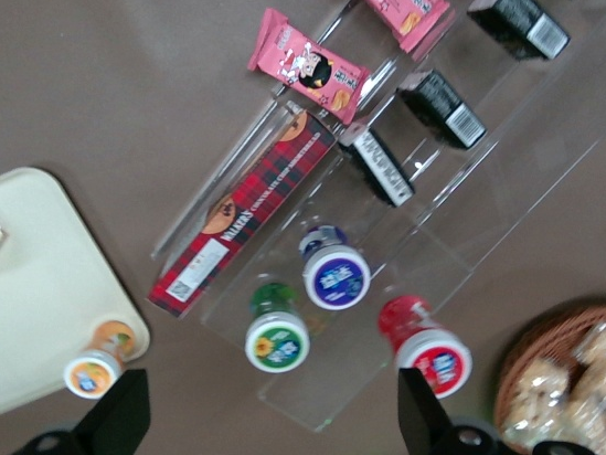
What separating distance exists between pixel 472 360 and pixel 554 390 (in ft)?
0.35

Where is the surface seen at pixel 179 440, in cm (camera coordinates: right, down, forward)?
(-17.8, 30.5, 60.8)

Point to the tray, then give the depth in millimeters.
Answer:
[23, 314], 527 millimeters

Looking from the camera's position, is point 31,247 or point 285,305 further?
point 31,247

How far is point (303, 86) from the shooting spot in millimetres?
411

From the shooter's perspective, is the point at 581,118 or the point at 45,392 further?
the point at 45,392

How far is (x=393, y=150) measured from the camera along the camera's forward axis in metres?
0.50

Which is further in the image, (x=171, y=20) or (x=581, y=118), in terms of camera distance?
(x=581, y=118)

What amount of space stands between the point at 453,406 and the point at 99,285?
529mm

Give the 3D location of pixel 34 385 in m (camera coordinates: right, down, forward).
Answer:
(-0.355, 0.210, 0.560)

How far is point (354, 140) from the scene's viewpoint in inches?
14.01

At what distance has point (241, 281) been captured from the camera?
20.47 inches

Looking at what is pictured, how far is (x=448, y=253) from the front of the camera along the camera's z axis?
396mm

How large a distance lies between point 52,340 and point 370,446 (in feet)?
1.56

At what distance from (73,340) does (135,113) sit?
0.30 m

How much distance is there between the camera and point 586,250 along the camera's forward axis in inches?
22.54

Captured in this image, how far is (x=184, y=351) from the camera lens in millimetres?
564

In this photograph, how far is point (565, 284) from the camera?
58.7 centimetres
